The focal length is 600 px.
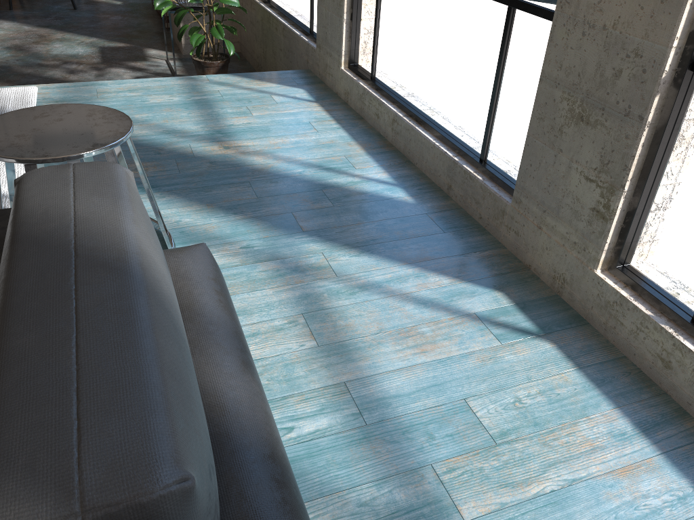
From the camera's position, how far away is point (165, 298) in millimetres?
903

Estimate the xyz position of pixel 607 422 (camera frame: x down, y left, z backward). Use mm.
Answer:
(426, -683, -1576)

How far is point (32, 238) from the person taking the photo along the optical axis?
917 mm

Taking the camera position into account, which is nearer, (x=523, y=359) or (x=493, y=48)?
(x=523, y=359)

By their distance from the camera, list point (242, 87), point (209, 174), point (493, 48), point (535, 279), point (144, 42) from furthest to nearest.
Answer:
1. point (144, 42)
2. point (242, 87)
3. point (209, 174)
4. point (493, 48)
5. point (535, 279)

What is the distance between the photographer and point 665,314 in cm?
169

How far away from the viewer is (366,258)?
85.5 inches

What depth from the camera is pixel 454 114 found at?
262cm

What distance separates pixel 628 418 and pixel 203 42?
426 centimetres

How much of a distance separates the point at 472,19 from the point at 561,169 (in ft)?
2.69

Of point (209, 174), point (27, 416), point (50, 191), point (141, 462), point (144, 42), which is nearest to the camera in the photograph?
point (141, 462)

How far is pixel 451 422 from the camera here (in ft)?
5.08

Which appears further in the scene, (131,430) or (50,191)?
(50,191)

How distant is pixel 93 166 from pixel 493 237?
161 cm

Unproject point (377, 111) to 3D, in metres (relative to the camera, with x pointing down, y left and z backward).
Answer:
(-0.79, -0.16, -3.19)

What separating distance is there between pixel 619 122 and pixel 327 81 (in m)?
2.45

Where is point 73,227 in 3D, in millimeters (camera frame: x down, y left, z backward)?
(-50, 429, -943)

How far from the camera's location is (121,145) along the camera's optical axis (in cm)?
290

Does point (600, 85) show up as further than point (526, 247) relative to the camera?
No

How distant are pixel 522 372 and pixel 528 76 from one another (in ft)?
3.47

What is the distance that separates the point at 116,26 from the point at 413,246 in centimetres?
591

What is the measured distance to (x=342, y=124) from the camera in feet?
10.8

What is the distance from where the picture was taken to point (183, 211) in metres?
2.39
